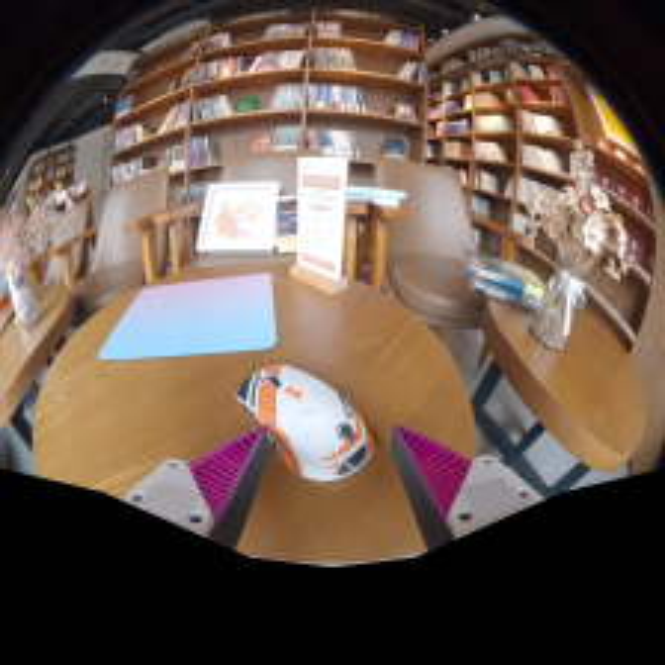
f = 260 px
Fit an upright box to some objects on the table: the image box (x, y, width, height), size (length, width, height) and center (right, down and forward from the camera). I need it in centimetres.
white orange computer mouse: [238, 365, 136, 116]; [9.9, 5.3, 4.9]; [-2.1, 7.0, 18.2] cm

